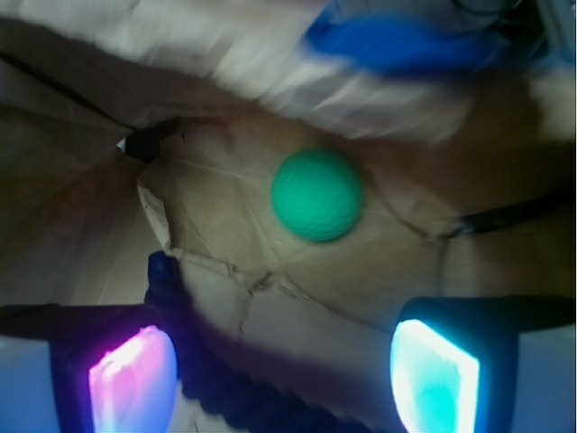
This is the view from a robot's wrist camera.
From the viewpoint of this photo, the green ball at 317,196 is 120 mm away.
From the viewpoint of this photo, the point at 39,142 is 77 mm away.
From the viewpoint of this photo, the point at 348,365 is 123 mm away.
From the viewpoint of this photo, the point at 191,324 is 126 mm away.
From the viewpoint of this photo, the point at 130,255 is 138 mm away.
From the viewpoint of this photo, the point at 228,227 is 140 mm away.
